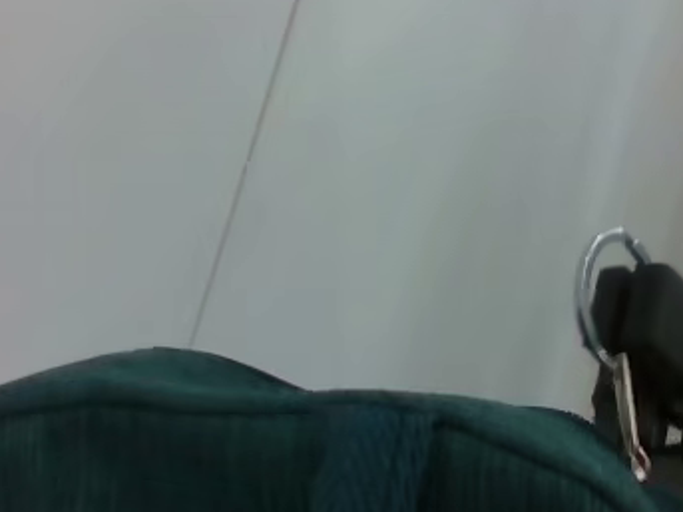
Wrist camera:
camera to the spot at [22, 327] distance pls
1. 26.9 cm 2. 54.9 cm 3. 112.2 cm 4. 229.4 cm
2.

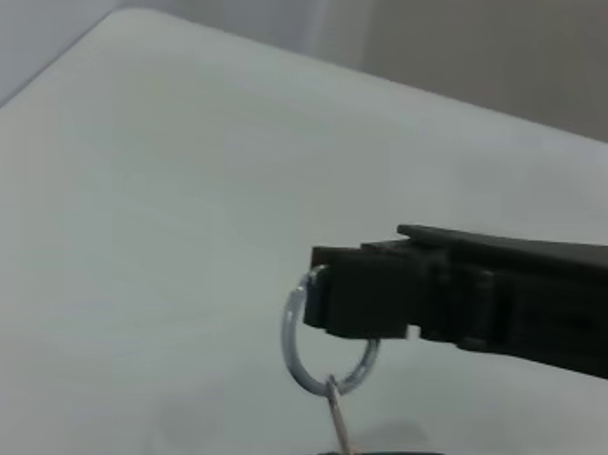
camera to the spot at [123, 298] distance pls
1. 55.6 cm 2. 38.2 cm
1.

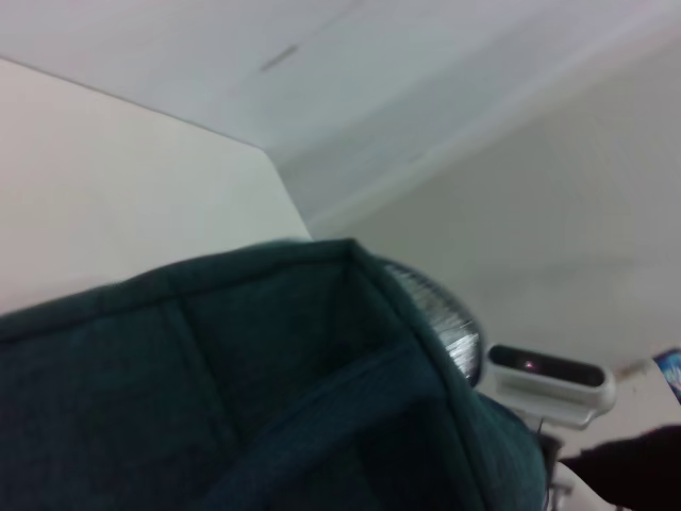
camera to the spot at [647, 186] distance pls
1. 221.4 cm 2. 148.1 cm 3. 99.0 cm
2.

